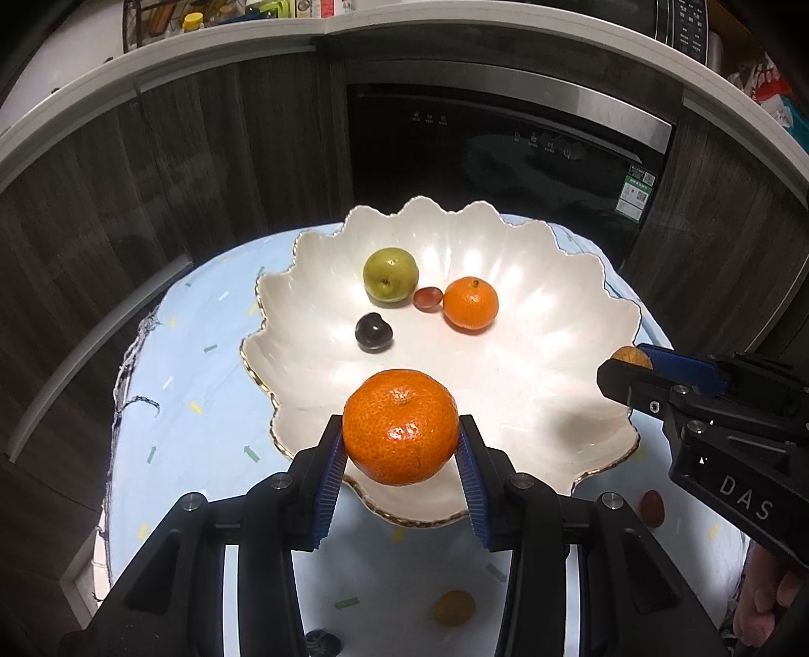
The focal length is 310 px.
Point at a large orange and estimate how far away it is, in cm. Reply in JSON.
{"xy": [401, 426], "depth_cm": 9.6}
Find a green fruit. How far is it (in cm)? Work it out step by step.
Location: (391, 274)
Endpoints: (390, 247), (390, 306)
Apparent size = 306 − 247 = 59 px
True size ≈ 5.0 cm
Distance from the camera = focal length × true size ÷ apparent size = 310 × 5.0 ÷ 59 = 26.3 cm
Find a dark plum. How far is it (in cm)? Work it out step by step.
Location: (373, 331)
Endpoints: (358, 320), (387, 348)
Apparent size = √((387 − 358)² + (348 − 320)²) = 40 px
True size ≈ 3.0 cm
Distance from the camera = focal length × true size ÷ apparent size = 310 × 3.0 ÷ 40 = 23.2 cm
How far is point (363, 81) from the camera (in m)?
0.439
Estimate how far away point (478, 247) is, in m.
0.286
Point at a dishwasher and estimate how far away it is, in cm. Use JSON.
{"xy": [506, 151], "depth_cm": 40.9}
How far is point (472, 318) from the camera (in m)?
0.238
